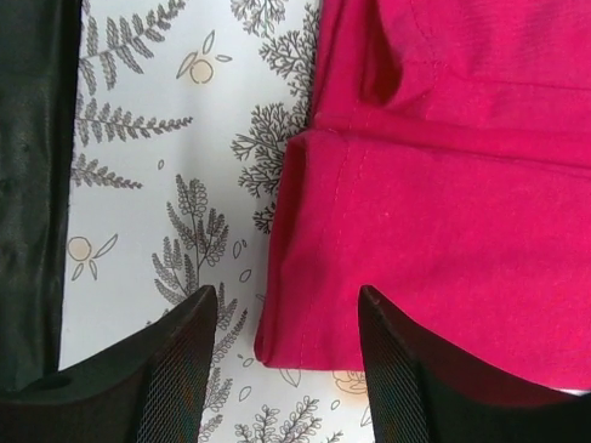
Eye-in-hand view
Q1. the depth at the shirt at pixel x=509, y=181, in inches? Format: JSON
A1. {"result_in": 6.9}

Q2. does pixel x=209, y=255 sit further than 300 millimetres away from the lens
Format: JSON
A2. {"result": false}

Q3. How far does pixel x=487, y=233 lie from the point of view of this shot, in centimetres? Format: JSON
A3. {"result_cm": 17.9}

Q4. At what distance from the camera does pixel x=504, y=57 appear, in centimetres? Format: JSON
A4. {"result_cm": 16.5}

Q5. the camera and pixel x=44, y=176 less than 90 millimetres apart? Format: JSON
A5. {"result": false}

